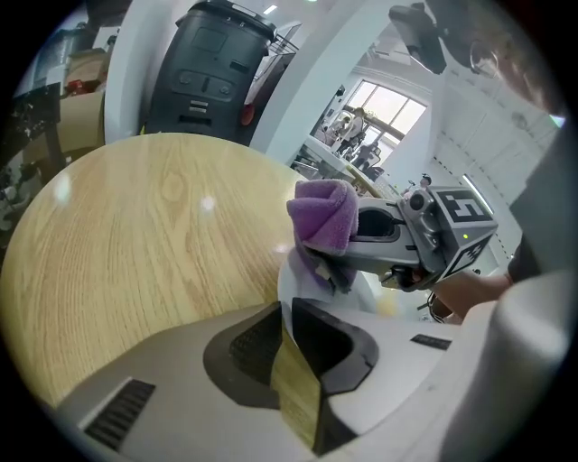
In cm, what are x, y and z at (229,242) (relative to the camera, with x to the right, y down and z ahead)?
(-5.8, 0.9, 12.4)

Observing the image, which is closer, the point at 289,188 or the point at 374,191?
the point at 289,188

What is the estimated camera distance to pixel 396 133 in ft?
11.445

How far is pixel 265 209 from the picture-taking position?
0.610 ft

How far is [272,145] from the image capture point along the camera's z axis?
0.633m

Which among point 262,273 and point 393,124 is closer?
point 262,273

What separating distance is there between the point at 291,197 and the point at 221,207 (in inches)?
5.51

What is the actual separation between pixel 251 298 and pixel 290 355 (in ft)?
0.226

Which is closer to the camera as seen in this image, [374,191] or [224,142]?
[224,142]

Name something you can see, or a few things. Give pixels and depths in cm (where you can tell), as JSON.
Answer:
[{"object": "cloth", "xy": [324, 213], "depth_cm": 10.4}, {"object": "tall dark bin", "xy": [209, 72]}]

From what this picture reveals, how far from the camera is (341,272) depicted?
0.126 meters

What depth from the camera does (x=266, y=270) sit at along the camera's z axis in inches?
4.95

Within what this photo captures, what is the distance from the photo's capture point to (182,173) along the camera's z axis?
0.145 m

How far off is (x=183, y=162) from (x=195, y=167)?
0.069ft

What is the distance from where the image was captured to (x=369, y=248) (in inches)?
4.36

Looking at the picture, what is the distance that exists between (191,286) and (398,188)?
5.499 meters

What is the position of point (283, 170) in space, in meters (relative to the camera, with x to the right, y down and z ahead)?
(-0.019, -0.157, 0.328)

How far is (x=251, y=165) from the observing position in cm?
26.0
